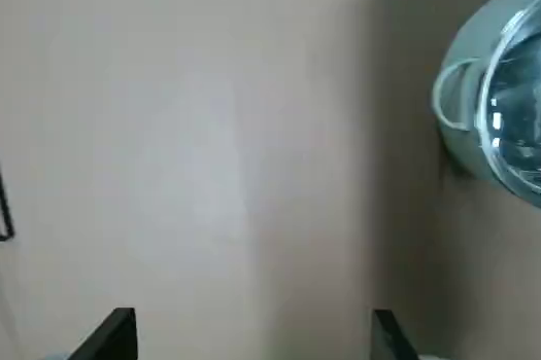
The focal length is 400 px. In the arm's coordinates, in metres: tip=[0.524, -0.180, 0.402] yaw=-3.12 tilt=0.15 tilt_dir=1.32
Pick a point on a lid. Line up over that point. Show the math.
Lid: at (540, 120)
Where the gripper would land: (288, 144)
Gap right in the image ~ 0.288 m
Gap up in the image ~ 0.041 m
Image right, in the arm's axes = (cos(yaw), sin(yaw)) = (cos(-3.12), sin(-3.12)) = (-1.000, -0.022)
Image up, in the arm's axes = (-sin(yaw), cos(yaw)) = (0.022, -1.000)
Move = gap right * image right + gap up * image up = 0.288 * (-1.000, -0.022) + 0.041 * (0.022, -1.000) = (-0.287, -0.047) m
Target = tip + move = (0.524, -0.180) + (-0.287, -0.047) = (0.237, -0.227) m
Distance to move = sqrt((-0.287)**2 + (-0.047)**2) = 0.291 m
Lined up already (within 0.02 m)? 0.291 >= 0.02, so no
